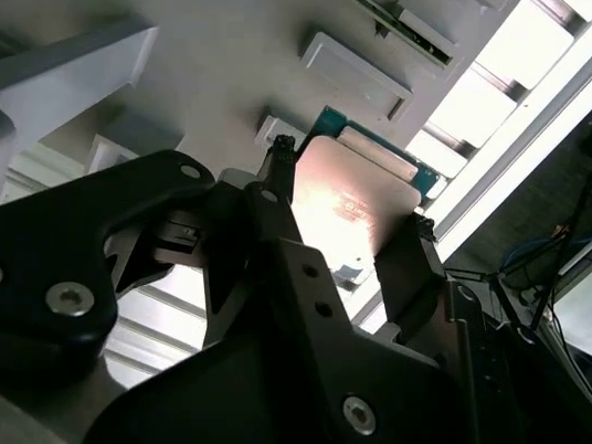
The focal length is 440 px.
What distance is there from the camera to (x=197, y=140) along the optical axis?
0.248 meters

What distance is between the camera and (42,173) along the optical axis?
273 millimetres

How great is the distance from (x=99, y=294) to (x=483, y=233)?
1336 mm

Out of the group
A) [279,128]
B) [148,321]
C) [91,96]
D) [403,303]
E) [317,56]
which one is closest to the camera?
[403,303]

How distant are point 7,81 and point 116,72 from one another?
0.274 feet

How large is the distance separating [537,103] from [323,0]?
0.420 feet

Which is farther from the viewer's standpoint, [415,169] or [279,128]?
[279,128]

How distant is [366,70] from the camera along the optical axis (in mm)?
213

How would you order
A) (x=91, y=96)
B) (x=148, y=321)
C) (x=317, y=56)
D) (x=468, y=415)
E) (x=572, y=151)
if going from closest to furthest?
(x=468, y=415)
(x=91, y=96)
(x=317, y=56)
(x=148, y=321)
(x=572, y=151)

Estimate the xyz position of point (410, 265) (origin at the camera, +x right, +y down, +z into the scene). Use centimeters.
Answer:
(3.6, 1.4, 13.6)

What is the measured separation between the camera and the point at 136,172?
0.318 feet

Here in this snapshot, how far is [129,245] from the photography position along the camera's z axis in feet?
0.308

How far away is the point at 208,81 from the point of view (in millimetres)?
230

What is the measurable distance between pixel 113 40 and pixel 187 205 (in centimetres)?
11.9

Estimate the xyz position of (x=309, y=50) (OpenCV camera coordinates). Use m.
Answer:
(0.007, -0.081, 0.208)

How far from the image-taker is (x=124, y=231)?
9.0 cm

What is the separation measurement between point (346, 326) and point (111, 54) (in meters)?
0.162

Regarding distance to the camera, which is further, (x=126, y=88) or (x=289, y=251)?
(x=126, y=88)

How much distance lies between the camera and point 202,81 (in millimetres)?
231

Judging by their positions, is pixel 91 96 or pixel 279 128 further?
pixel 279 128

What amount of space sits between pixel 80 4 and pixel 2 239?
191 millimetres

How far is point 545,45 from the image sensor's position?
21.9 cm

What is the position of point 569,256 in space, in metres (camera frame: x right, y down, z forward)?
(0.672, 0.085, 1.043)
